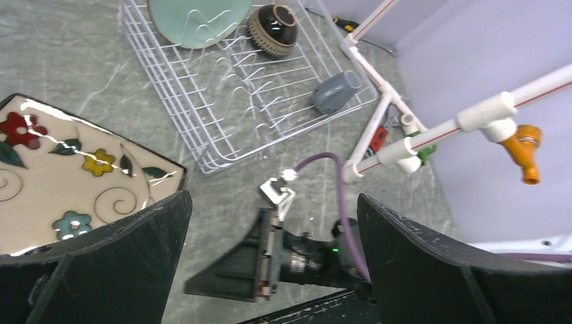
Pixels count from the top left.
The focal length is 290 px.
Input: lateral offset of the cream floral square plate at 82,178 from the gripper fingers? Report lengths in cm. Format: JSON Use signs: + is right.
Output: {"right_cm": -23.5}
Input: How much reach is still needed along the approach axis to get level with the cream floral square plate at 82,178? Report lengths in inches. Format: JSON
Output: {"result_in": 4.7}
